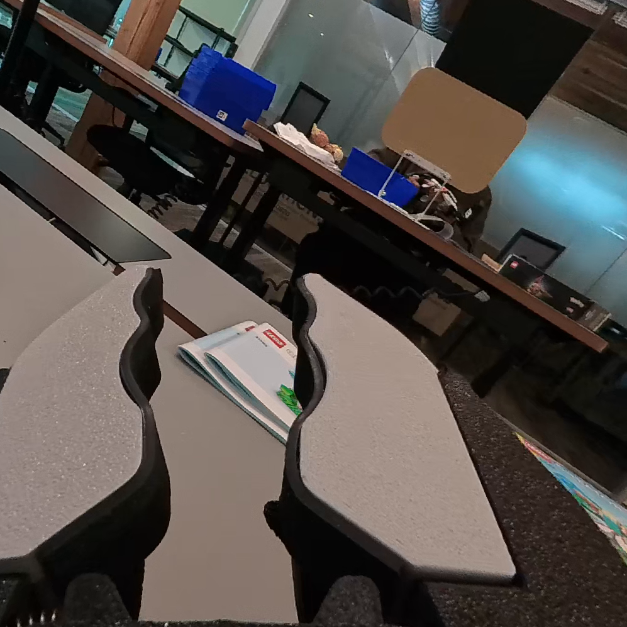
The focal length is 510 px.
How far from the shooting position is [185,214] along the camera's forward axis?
3.16 metres

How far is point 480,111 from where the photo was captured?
147.5cm

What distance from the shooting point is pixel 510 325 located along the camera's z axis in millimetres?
1562

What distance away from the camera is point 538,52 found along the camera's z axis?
1.36 metres
